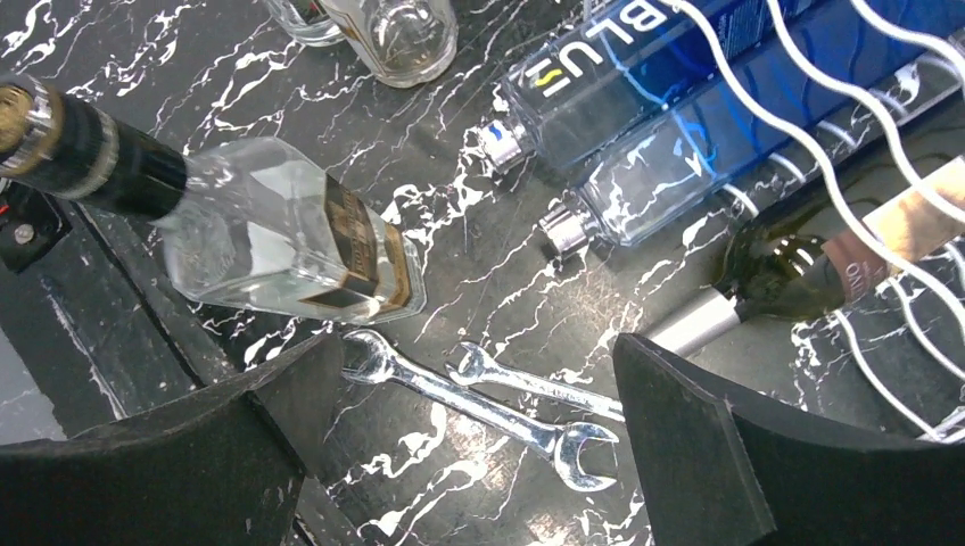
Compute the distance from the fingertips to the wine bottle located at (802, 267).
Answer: About 23.2 cm.
